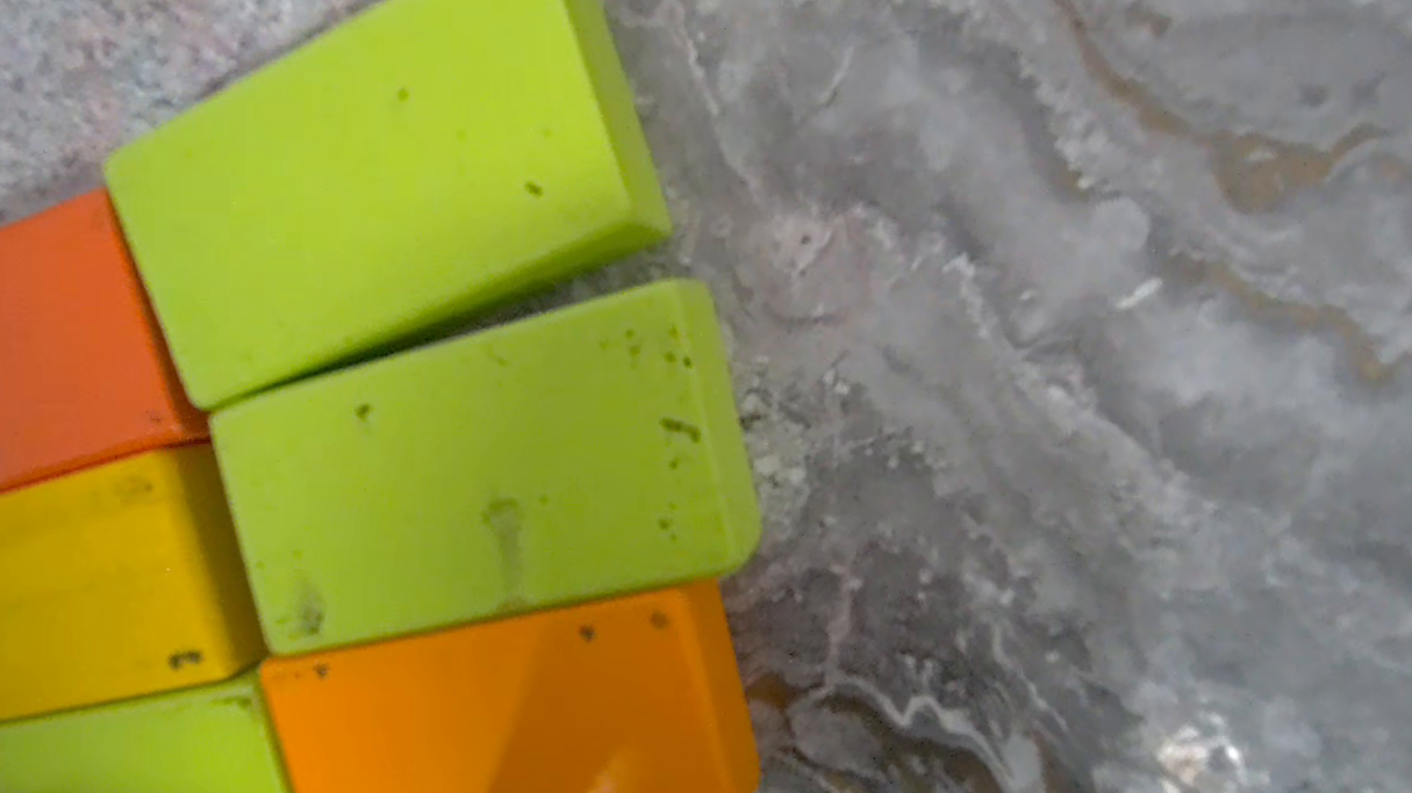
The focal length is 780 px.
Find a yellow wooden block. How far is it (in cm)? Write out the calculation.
Location: (55, 597)
Endpoints: (25, 488), (82, 706)
Size in pixels = √((82 − 25)² + (706 − 488)²) = 225 px
Physical size ≈ 2.7 cm
Depth = focal length × physical size ÷ size in pixels = 780 × 2.7 ÷ 225 = 9.4 cm
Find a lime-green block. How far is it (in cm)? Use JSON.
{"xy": [520, 467], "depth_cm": 8.5}
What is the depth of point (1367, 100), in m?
0.079
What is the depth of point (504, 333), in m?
0.083
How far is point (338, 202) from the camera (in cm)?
8.5
